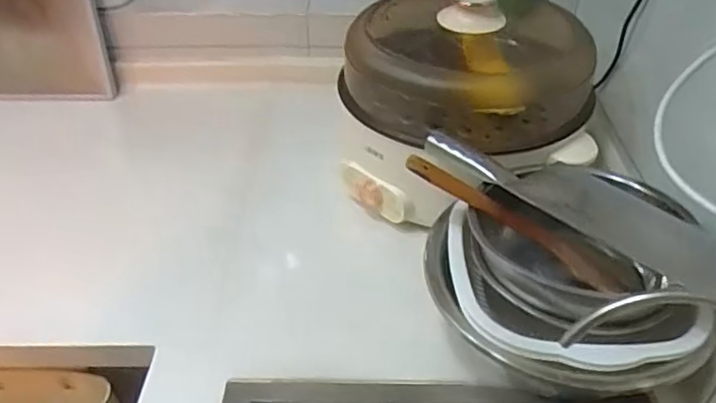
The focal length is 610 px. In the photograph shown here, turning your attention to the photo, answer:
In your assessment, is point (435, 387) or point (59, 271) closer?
point (435, 387)

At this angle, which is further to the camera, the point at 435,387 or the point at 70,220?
the point at 70,220

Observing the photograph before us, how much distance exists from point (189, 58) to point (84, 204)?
1.078 ft

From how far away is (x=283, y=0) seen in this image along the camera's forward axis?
1099 mm

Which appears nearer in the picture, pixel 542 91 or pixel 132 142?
pixel 542 91

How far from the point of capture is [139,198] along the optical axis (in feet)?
3.632

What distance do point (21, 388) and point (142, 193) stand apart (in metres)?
0.416

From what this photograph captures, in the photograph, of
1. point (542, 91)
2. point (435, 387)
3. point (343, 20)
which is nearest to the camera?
point (435, 387)

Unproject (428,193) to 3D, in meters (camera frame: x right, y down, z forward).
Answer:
(0.088, -0.011, 0.768)

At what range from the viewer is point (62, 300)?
3.419 ft

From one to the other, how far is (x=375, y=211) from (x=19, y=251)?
677mm

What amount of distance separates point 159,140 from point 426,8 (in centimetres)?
54.2

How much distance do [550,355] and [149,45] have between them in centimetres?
88.3

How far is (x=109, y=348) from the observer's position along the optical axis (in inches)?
27.55

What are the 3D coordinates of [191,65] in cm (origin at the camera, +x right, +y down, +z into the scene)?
(-30.3, -24.9, 111.5)

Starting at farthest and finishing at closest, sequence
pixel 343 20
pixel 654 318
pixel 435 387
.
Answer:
1. pixel 343 20
2. pixel 435 387
3. pixel 654 318

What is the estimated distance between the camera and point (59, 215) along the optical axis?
43.44 inches

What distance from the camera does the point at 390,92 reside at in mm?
771

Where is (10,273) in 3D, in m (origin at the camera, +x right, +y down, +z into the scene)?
(-0.611, 0.127, 1.074)

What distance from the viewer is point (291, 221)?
38.61 inches

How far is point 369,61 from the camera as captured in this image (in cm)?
75.6

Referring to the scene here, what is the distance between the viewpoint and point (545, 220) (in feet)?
2.082

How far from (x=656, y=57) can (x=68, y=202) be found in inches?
39.22
